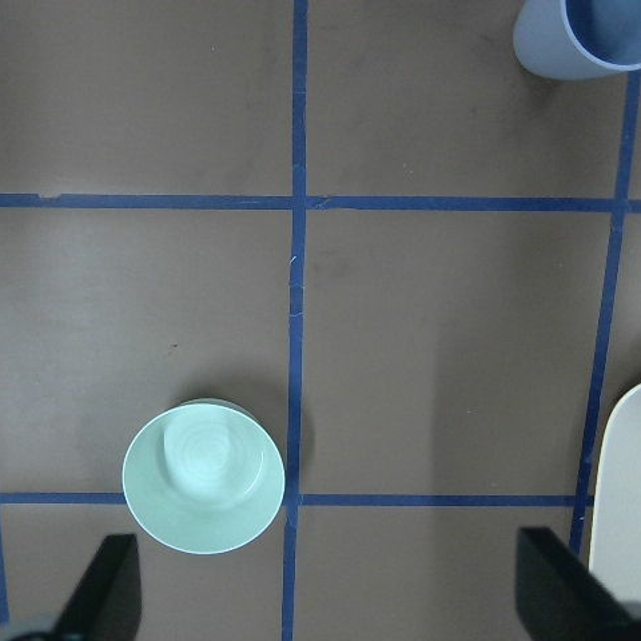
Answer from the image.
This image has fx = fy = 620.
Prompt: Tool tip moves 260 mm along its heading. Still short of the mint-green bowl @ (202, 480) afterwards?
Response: yes

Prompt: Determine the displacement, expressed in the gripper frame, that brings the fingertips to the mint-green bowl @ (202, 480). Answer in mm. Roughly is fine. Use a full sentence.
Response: Go 74 mm to the left, 102 mm down and 331 mm forward.

